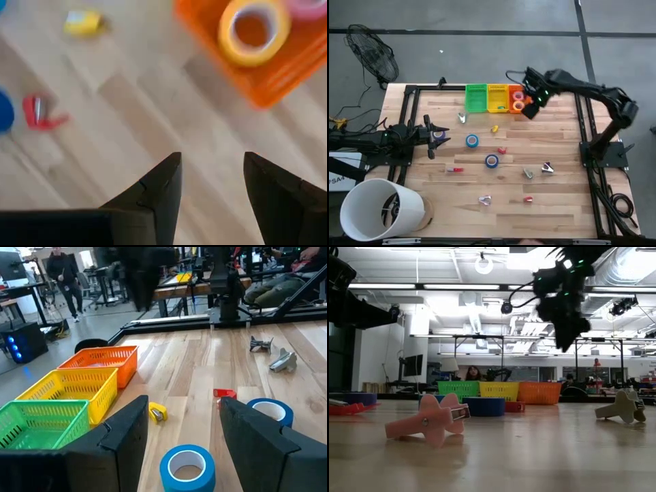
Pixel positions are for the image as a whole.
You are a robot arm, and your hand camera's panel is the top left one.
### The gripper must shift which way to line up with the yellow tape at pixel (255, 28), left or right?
Right

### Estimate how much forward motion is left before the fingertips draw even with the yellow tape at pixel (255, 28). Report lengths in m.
Approximately 0.14 m

